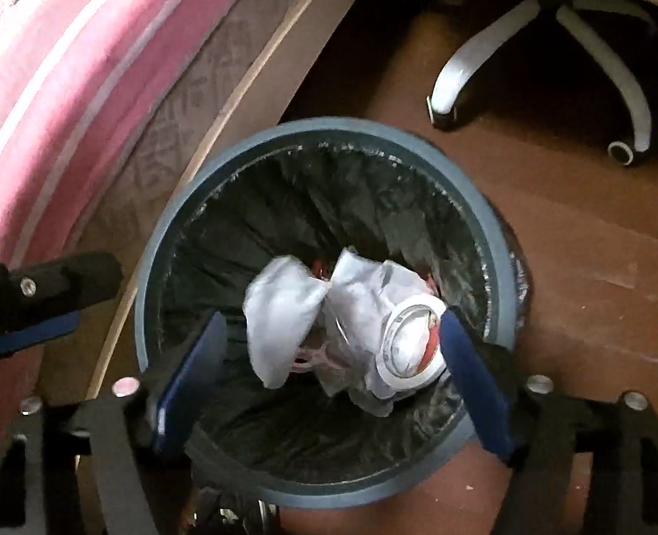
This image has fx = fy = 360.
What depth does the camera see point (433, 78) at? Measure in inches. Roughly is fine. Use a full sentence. Point (433, 78) is at a depth of 23 in.
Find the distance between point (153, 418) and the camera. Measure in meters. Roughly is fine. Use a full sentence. Looking through the camera, point (153, 418) is about 0.07 m away.
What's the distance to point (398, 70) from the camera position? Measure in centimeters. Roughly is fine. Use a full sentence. Point (398, 70) sits 62 cm from the camera.
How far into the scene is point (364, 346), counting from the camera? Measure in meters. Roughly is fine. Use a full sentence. Point (364, 346) has a depth from the camera of 0.36 m.
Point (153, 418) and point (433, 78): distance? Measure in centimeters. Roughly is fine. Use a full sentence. The Euclidean distance from point (153, 418) to point (433, 78) measures 69 cm.
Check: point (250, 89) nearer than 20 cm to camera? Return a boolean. false
